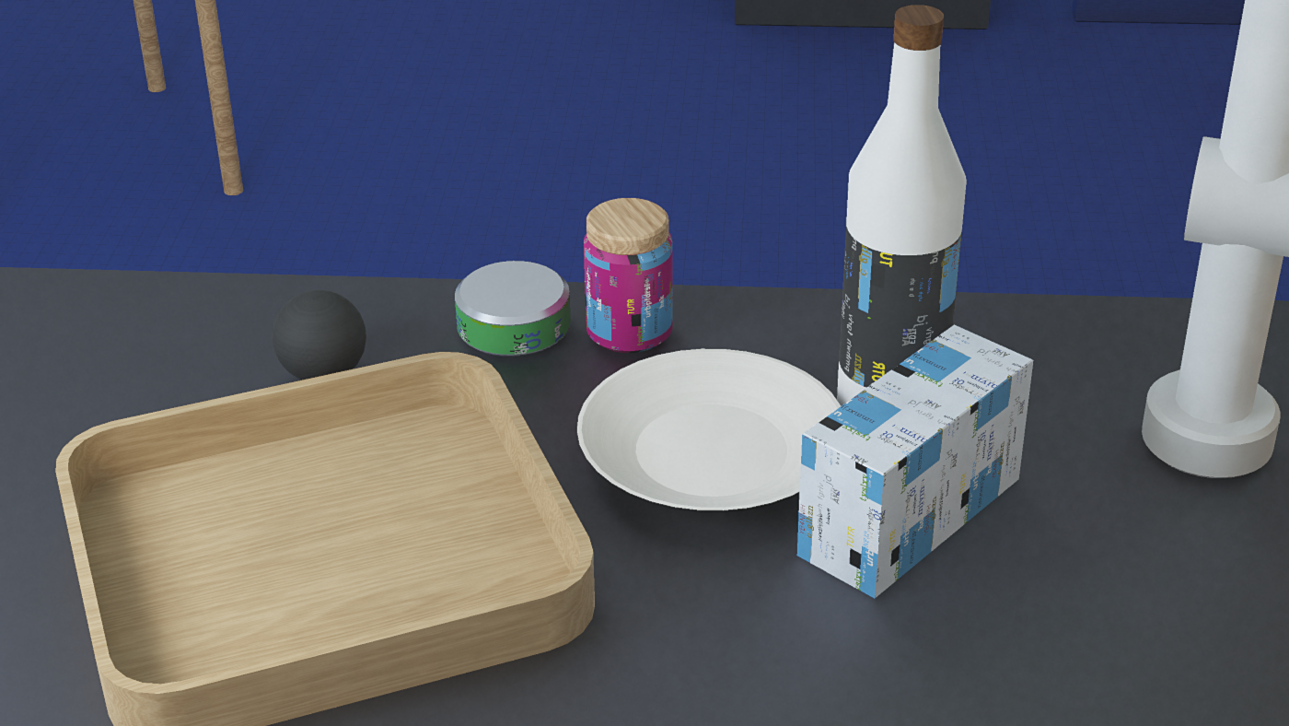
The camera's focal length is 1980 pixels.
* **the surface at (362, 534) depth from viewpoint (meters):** 1.3
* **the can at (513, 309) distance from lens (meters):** 1.4
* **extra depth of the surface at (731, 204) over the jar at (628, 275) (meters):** 1.5
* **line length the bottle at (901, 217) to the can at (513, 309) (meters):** 0.3
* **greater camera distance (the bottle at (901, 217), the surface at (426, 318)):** surface at (426, 318)
